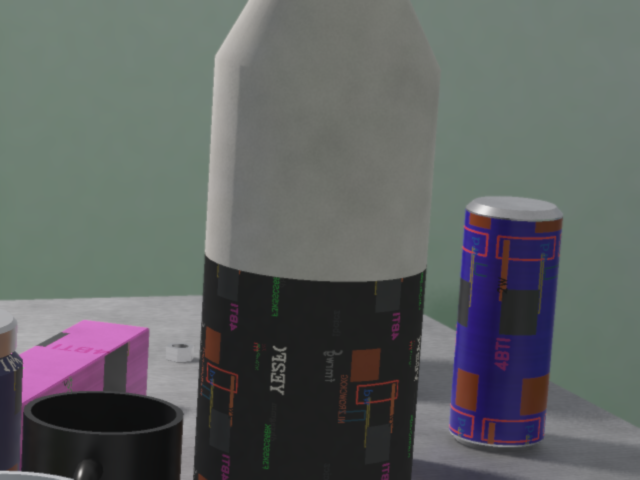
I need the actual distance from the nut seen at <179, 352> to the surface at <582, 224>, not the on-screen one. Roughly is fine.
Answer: They're about 2.6 m apart.
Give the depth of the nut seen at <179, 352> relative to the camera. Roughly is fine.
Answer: 1.2 m, roughly.
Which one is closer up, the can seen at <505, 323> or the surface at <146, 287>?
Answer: The can seen at <505, 323> is in front.
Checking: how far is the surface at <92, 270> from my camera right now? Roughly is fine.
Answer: About 3.6 m.
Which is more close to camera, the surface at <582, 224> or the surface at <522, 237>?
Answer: I'd say the surface at <522, 237>.
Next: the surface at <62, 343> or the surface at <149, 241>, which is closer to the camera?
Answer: The surface at <62, 343>, by the look of it.
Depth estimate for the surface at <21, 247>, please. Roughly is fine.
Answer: It's roughly 3.6 m from the lens.
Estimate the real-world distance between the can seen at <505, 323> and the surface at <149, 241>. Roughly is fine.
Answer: It comes to 2.6 m.
